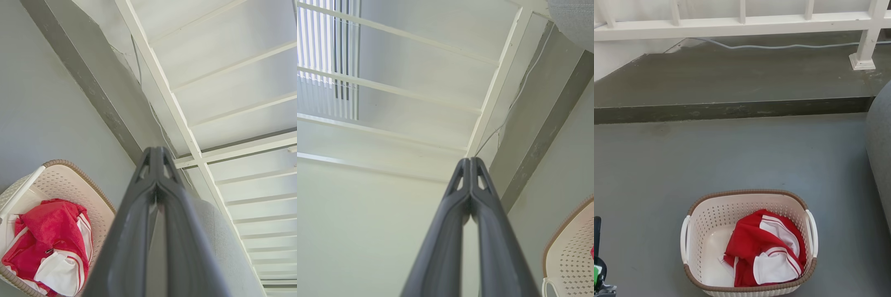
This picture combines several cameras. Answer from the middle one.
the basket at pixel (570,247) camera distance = 0.48 m
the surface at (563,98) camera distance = 0.64 m
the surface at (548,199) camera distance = 0.64 m
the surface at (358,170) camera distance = 0.98 m
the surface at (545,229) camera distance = 0.63 m
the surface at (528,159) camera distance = 0.78 m
